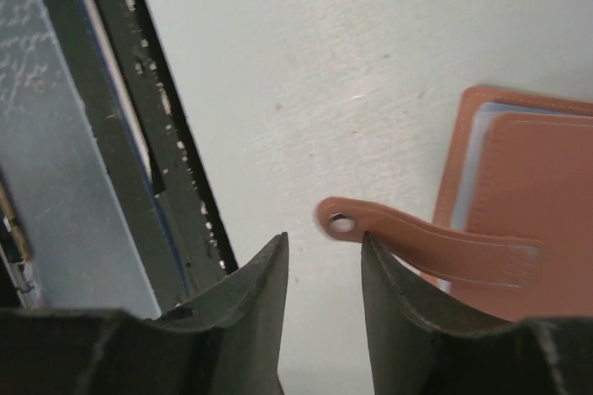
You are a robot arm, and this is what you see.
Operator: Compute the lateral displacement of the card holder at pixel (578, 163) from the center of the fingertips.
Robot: From here, 0.080 m to the right.
